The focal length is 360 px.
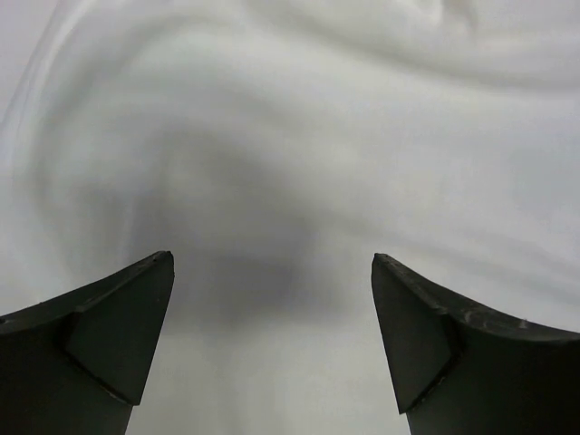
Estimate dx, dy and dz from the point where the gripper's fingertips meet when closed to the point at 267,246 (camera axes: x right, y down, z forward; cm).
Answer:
(-0.3, -0.2, 5.4)

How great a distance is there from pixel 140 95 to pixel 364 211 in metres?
0.13

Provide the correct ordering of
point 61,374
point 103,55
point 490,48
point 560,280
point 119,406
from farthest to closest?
point 560,280 → point 490,48 → point 103,55 → point 119,406 → point 61,374

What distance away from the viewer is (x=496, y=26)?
0.611ft

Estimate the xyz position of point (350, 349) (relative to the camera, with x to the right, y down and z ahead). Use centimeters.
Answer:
(4.4, 8.4, 23.1)

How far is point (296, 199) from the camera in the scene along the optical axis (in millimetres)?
198

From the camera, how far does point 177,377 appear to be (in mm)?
219

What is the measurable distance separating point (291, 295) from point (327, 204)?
5.9 cm

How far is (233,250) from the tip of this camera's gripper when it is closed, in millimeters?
56

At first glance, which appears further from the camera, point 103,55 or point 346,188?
point 346,188

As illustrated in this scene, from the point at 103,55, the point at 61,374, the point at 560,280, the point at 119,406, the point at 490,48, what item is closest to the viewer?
the point at 61,374

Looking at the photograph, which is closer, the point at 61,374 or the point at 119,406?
the point at 61,374

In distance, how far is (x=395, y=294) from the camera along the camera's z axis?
11.6 cm

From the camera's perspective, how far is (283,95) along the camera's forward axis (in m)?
0.18

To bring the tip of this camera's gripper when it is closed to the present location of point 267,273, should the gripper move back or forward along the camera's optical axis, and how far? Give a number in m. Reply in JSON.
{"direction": "forward", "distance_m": 0.058}

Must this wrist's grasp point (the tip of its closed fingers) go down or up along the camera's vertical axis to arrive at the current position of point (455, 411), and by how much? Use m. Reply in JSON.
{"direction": "down", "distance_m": 0.025}

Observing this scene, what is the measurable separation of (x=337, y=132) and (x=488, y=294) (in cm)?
15.1

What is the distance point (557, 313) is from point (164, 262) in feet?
0.88

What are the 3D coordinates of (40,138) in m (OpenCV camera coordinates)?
(-0.118, -0.040, 0.171)

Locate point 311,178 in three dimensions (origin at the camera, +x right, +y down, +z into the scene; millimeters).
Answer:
(15, -23, 195)

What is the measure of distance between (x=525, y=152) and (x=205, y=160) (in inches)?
7.33

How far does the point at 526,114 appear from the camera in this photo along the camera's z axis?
203 mm

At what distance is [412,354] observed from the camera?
101mm

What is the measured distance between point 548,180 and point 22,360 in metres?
0.27

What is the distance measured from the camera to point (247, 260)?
204 millimetres

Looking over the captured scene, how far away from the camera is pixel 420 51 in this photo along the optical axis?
7.26 inches

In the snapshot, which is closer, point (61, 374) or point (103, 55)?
point (61, 374)
